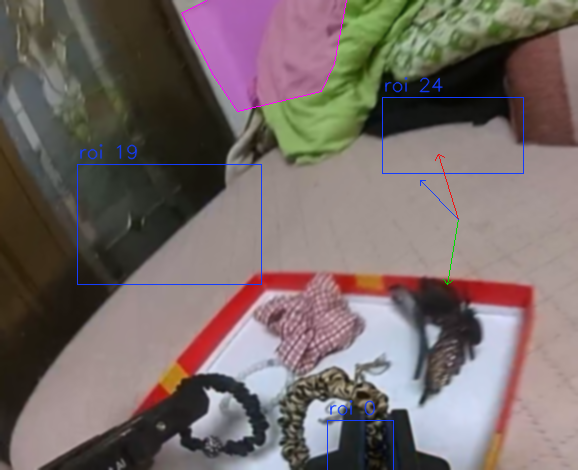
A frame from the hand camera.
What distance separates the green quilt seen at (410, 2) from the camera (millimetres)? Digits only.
631

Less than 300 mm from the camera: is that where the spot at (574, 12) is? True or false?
False

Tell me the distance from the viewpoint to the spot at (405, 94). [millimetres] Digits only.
663

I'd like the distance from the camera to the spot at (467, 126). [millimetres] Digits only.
611

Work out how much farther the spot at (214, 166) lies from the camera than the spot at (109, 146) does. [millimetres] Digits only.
226

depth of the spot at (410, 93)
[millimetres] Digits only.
657

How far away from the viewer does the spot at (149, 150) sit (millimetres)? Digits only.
1079

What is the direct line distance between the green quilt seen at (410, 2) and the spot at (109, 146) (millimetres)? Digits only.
769

